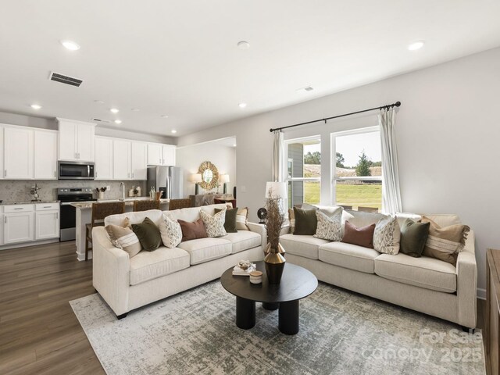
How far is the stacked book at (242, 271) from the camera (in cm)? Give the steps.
Edge pixels: (232, 272), (255, 269)
Physical size: about 24.0 cm
Size in the image = sqrt((255 - 232)^2 + (272 - 269)^2) = 23 px
Focal length: about 240 px
Distance = focal length * physical size / size in the image = 240 * 24.0 / 23 = 250.4 cm
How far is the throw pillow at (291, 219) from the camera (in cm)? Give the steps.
Edge pixels: (291, 208), (293, 233)
Physical size: about 40.7 cm
Size in the image = sqrt((293 - 291)^2 + (233 - 208)^2) = 25 px
Distance = focal length * physical size / size in the image = 240 * 40.7 / 25 = 390.7 cm
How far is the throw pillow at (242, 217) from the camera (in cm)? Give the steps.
Edge pixels: (241, 208), (242, 230)
Physical size: about 37.6 cm
Size in the image = sqrt((242 - 241)^2 + (230 - 208)^2) = 22 px
Distance = focal length * physical size / size in the image = 240 * 37.6 / 22 = 410.2 cm
